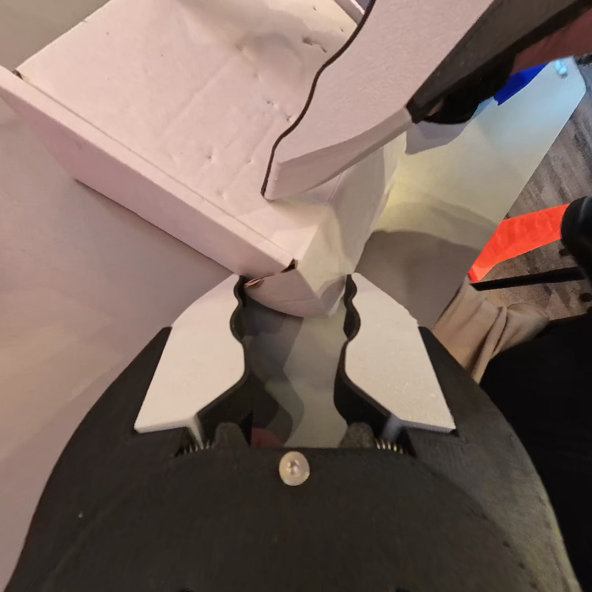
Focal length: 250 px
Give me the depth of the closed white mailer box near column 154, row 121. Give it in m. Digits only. 0.089
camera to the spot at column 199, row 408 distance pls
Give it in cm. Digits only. 6.3
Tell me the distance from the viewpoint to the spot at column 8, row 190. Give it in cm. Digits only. 10.9
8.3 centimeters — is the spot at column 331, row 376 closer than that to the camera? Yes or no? no
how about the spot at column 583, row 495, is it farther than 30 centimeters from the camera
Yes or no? no
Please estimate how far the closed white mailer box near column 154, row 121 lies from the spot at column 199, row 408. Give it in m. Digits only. 0.098
